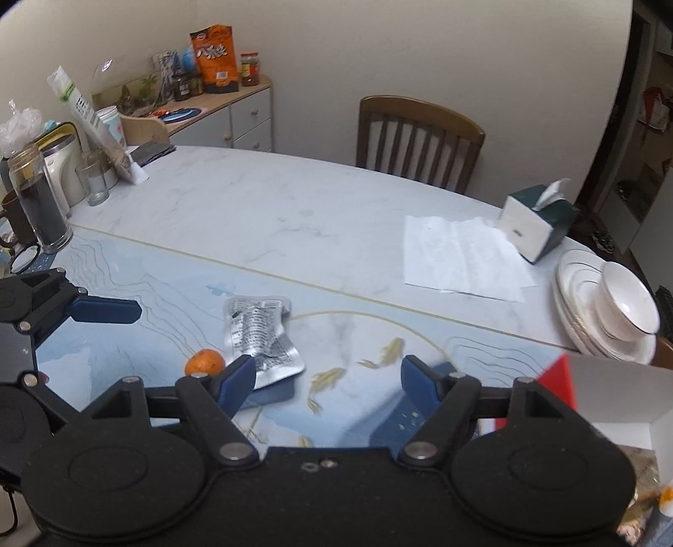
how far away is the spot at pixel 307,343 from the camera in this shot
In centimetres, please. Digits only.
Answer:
30
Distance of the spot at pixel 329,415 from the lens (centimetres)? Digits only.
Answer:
25
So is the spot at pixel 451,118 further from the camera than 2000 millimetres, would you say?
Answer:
Nope.
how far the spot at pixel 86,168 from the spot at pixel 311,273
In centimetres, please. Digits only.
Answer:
46
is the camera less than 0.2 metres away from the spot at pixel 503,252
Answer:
Nope.
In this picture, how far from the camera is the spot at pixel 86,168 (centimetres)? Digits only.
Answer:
41
